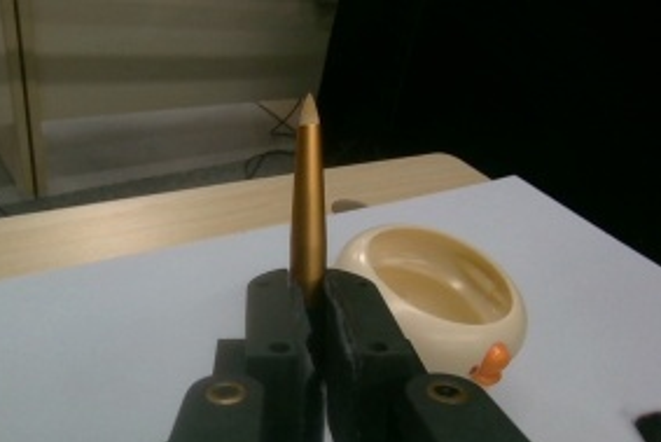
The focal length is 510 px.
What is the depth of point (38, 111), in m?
1.373
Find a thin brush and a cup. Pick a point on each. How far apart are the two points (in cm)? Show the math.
Thin brush: pixel (659, 426), depth ≈ 32.7 cm
Cup: pixel (454, 298), depth ≈ 28.9 cm
Difference in the image plane ≈ 17.2 cm
Depth difference = 32.7 - 28.9 = 3.8 cm
Straight-line distance = sqrt(difference in the image plane^2 + depth difference^2) = sqrt(17.2^2 + 3.8^2) = 17.6 cm
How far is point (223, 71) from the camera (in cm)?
162.8
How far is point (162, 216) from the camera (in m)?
0.453
